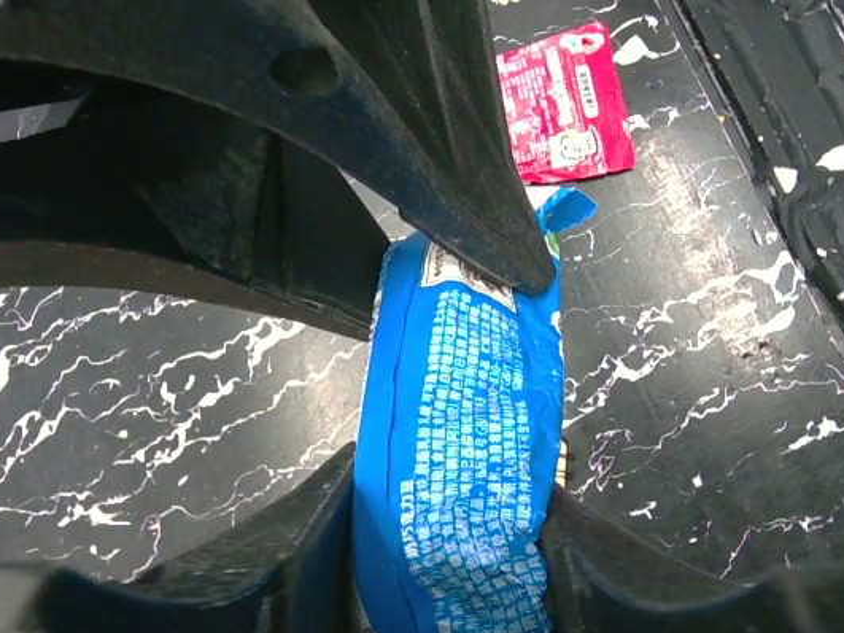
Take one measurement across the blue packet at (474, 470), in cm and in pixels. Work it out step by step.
True span ≈ 3.5 cm
Edge pixels: (357, 462), (555, 476)
Span in the image = √((555 - 357)² + (476 - 462)²) = 198 px
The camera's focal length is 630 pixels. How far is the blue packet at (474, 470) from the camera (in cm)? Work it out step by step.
Depth = focal length · true span / span in the image = 630 · 3.5 / 198 = 11.1 cm
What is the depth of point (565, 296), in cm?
37.3
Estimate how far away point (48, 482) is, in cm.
46.7
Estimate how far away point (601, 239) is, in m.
0.367
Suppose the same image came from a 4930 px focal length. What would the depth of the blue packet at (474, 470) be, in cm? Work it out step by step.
Depth = focal length · true span / span in the image = 4930 · 3.5 / 198 = 87.1 cm
